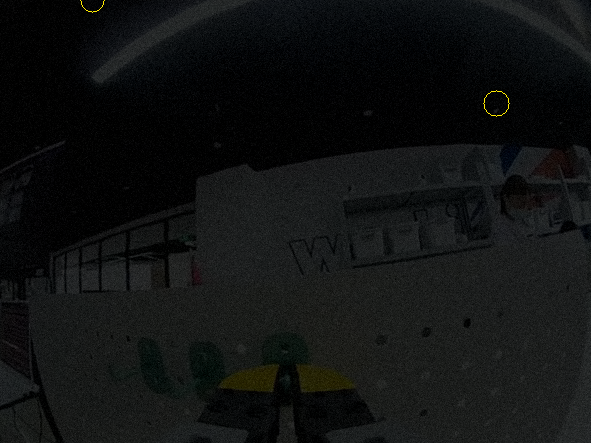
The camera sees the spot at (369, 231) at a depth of 2001mm.
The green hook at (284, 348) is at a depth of 117mm.
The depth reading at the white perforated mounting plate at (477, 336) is 98mm.
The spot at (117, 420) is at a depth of 127mm.
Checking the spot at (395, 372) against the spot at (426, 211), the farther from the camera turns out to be the spot at (426, 211).
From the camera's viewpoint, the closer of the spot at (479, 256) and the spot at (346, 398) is the spot at (346, 398).
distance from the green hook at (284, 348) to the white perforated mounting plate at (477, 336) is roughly 112mm
